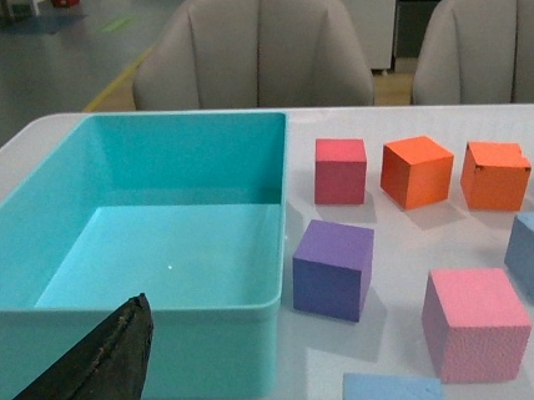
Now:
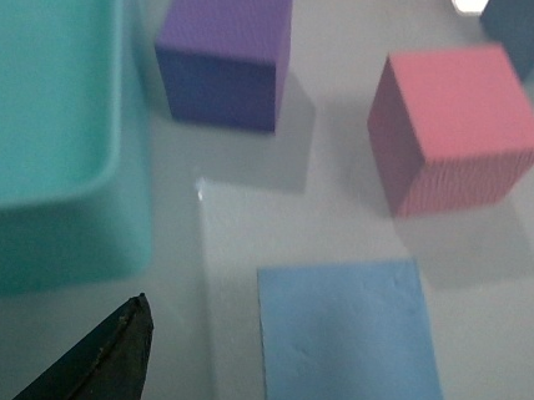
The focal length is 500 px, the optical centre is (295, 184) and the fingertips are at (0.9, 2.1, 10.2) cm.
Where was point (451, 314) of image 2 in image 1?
out of view
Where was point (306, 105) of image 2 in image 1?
[381, 307]
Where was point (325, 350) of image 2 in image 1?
out of view
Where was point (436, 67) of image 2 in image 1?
[458, 277]
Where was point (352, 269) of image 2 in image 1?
[400, 379]
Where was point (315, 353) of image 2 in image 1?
out of view
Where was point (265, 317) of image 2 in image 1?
out of view
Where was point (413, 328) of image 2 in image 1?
out of view
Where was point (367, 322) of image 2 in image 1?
out of view
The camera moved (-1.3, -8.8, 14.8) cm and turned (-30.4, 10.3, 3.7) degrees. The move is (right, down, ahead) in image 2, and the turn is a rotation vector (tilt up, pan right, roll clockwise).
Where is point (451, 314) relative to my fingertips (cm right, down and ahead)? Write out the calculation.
In image 1: out of view, so can't triangulate
Estimated depth ~ 24.3 cm
Right of the camera = (x - centre x) * depth / focal length = (451 - 295) * 24.3 / 500 = 7.6 cm
Down from the camera = (y - centre y) * depth / focal length = (314 - 184) * 24.3 / 500 = 6.3 cm
Offset = (right, down, depth) - fingertips = (7.6, 6.3, 24.3) - (0.9, 2.1, 10.2) = (6.7, 4.2, 14.1) cm
Between the fingers? no
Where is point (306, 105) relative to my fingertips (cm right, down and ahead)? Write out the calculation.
In image 1: (381, 307)
Lens distortion: small
Corrected for the turn = (381, 307) rotated by (30.4, -10.3, -3.7) degrees = (288, 32)
Disparity in y = 32 - 105 = -73 px
Pixels from centre = 32 - 184 = -152 px
Depth = (focal length * move down - pixels from centre * move ahead) / disparity = (500 * (-8.8) - (-152) * 14.8) / (-73) = (-4400 - (-2249.6)) / (-73) = -2150.4 / (-73) = 29.5 cm
Right of the camera = (x - centre x) * depth / focal length = (306 - 295) * 29.5 / 500 = 0.6 cm
Down from the camera = (y - centre y) * depth / focal length = (105 - 184) * 29.5 / 500 = -4.7 cm
Offset = (right, down, depth) - fingertips = (0.6, -4.7, 29.5) - (0.9, 2.1, 10.2) = (-0.3, -6.8, 19.3) cm
Between the fingers? no
